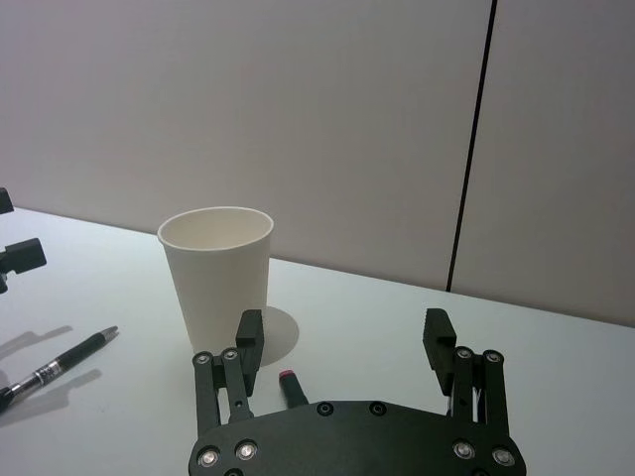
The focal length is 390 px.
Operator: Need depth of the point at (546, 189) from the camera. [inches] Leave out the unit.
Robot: 14.4
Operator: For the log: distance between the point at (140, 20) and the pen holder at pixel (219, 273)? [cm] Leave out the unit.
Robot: 35.6
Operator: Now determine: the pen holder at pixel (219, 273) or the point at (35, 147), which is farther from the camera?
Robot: point at (35, 147)
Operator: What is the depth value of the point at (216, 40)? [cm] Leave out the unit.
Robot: 42.7
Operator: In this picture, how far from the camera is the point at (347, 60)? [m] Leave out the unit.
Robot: 0.387
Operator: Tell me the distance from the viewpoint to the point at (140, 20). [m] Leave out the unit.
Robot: 0.451
